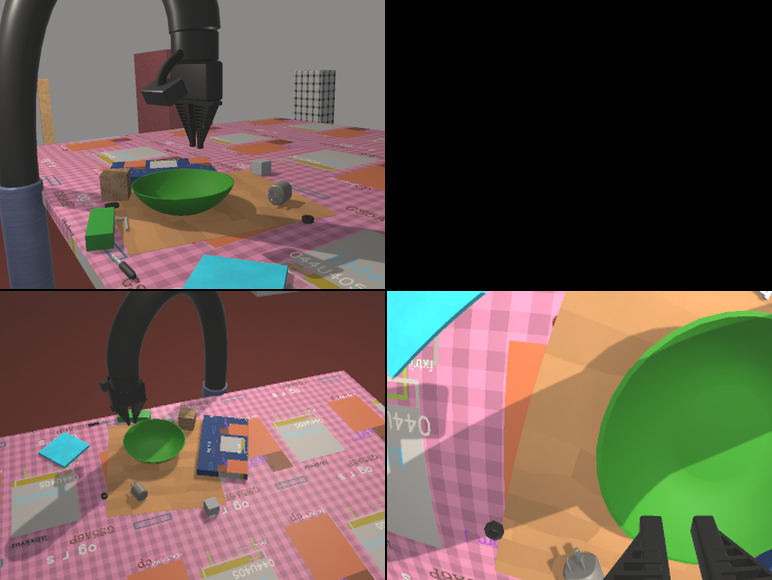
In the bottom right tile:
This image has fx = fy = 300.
Prompt: Which has the larger depth value, the charger at 582,575 or the bowl at 727,432?
Response: the charger

Prompt: I'd like to know the distance between the spot at pixel 625,455 and the nut at 492,532. Measure in centimetres.
Response: 15.4 cm

Prompt: please estimate depth for the nut at 492,532
Measure in centimetres.
Response: 26.3 cm

Prompt: Estimate, in the real 3D scene, the distance from the bowl at 727,432 to the charger at 582,575. Measure in centimetres.
Response: 16.5 cm

